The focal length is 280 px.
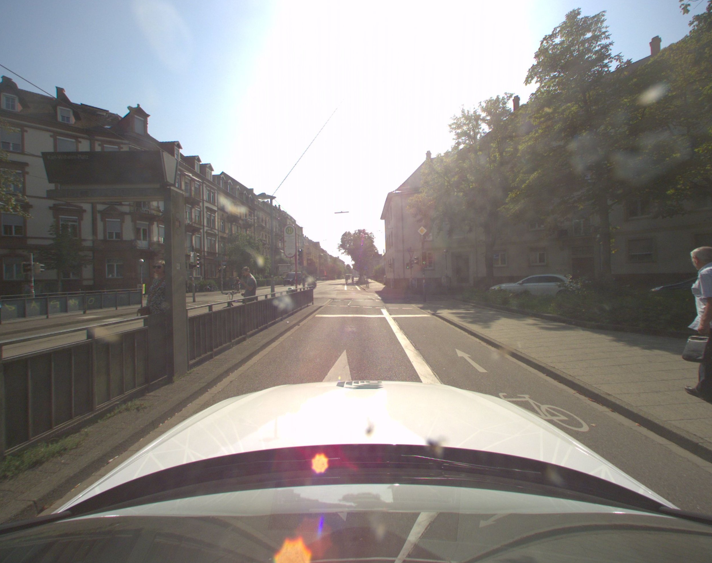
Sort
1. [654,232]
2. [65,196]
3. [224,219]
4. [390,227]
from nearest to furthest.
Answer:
1. [65,196]
2. [654,232]
3. [390,227]
4. [224,219]

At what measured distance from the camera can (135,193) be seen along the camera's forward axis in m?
3.96

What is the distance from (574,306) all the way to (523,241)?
19766 mm

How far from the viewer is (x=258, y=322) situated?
7.13m

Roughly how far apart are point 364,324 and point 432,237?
22.0 meters

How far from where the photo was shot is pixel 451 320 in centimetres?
927

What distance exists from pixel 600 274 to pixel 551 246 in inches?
658

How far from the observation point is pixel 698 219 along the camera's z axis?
1750 cm

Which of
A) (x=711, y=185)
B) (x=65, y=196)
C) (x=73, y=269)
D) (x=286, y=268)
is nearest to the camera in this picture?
(x=65, y=196)

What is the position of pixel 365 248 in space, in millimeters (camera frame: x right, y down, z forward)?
(2051, -7096, 59628)

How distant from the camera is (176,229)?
3365 centimetres

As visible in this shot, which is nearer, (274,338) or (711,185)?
(274,338)

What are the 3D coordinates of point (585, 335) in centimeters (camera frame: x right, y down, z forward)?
(501, 116, 608)

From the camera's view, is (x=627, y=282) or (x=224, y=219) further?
(x=224, y=219)

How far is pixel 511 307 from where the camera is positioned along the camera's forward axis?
410 inches

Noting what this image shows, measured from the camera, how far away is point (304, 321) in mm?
9928

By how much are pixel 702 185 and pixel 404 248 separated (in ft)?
68.6

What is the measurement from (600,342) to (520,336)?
1.38 metres

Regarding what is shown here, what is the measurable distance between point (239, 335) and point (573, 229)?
1034 inches

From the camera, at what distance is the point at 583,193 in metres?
10.7

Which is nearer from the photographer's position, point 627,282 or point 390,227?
point 627,282

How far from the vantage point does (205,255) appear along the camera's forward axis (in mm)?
39481

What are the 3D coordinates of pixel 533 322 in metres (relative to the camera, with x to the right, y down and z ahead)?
(5.12, 1.15, 8.02)
